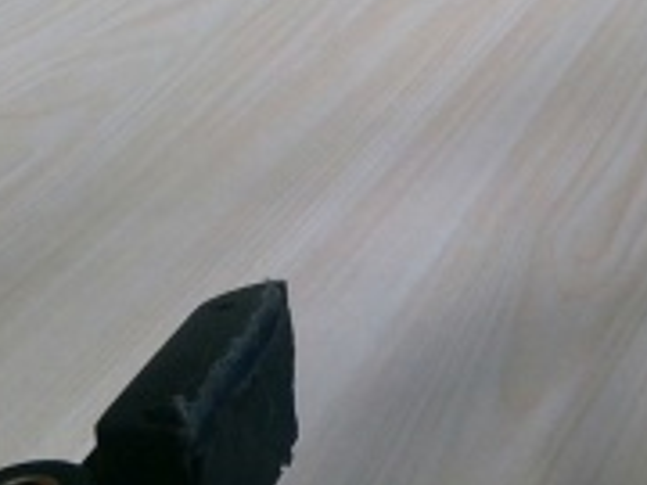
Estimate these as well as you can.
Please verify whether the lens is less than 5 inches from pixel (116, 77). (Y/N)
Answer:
N
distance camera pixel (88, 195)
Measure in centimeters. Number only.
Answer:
23.3
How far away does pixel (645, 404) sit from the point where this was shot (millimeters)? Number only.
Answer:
166
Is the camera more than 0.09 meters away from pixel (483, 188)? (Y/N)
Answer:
Y
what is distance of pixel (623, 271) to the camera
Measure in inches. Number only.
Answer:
7.7
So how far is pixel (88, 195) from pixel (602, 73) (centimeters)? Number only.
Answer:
16.7
